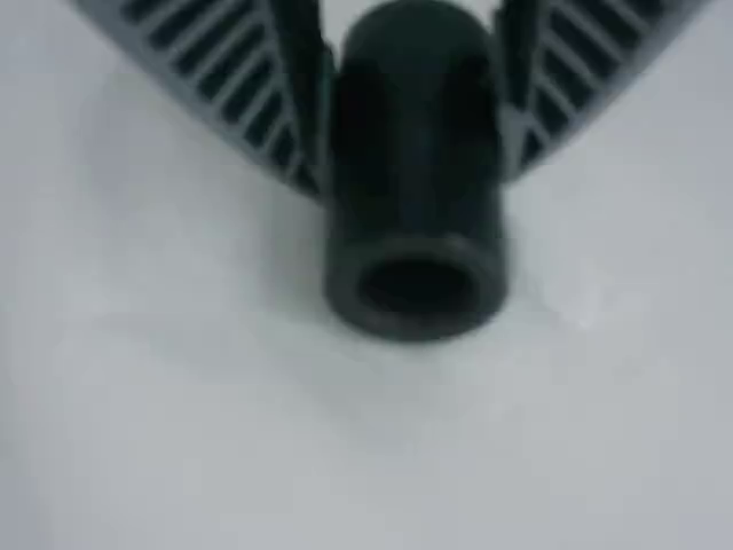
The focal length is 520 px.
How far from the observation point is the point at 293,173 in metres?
0.096

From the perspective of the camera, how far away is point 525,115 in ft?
0.265

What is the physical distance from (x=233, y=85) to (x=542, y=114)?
0.047 m

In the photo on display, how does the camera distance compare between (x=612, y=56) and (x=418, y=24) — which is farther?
(x=418, y=24)

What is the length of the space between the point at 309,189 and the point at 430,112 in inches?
1.12

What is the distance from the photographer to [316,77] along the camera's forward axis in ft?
0.288

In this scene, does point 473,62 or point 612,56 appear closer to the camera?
point 612,56

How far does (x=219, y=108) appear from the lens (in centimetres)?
7.5

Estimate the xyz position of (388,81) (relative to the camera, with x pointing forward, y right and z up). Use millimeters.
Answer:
(91, 5, 32)

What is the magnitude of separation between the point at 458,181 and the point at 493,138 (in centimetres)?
1.4

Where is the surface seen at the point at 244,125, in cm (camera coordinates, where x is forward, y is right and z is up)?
(8.0, -1.8, 2.2)

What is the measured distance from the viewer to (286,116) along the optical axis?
8.4 centimetres

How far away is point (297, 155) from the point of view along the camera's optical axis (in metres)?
0.093

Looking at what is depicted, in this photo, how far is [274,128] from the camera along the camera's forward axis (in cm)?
8.6

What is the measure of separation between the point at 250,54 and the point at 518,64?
3.9 cm

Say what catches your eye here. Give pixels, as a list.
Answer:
- black cylindrical sleeve (415, 253)

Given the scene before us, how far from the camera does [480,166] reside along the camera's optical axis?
0.286 feet
